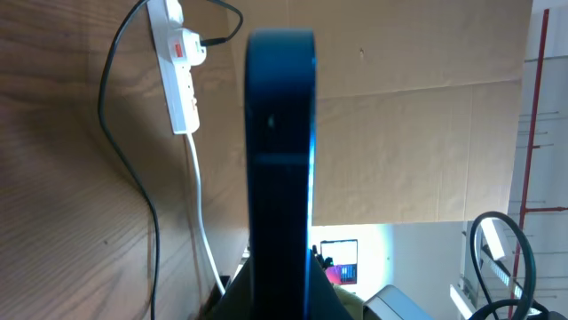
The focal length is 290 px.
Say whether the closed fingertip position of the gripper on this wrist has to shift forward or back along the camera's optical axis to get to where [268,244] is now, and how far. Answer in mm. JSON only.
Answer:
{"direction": "back", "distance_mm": 37}

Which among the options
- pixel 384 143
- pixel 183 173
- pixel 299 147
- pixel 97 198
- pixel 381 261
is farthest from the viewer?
pixel 381 261

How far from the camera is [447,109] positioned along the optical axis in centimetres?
81.0

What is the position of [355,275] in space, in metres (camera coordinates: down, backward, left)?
(1.171, -2.933, -0.709)

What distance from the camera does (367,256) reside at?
11.680ft

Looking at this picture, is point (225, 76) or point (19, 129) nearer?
point (19, 129)

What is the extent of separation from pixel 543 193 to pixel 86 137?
423.5 centimetres

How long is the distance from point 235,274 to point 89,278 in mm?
492

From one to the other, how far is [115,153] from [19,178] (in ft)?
0.360

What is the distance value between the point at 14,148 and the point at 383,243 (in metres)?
3.732

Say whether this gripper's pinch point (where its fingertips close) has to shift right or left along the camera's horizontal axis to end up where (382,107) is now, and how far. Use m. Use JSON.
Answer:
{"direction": "right", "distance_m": 0.278}

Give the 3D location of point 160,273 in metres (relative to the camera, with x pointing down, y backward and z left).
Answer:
(0.154, -0.390, 0.171)

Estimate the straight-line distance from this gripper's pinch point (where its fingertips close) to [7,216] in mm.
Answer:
224

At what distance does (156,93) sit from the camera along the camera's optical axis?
1.352 feet

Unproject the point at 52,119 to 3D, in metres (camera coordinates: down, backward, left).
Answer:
(-0.035, -0.243, 0.199)

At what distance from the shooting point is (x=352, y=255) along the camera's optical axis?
2.864 metres

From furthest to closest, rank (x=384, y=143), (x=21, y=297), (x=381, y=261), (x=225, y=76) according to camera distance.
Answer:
(x=381, y=261), (x=384, y=143), (x=225, y=76), (x=21, y=297)

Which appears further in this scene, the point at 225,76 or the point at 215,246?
the point at 225,76

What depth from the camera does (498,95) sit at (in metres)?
0.784

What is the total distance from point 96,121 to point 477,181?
3.139ft

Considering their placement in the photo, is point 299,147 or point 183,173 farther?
point 183,173

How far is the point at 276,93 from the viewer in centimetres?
5.0

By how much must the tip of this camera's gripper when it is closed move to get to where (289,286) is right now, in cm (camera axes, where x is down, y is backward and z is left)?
(-0.7, 3.4, -0.2)

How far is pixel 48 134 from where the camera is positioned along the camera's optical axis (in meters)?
0.239

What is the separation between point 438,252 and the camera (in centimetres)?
348.4

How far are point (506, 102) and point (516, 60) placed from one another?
0.109m

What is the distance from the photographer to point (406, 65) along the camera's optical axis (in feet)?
2.602
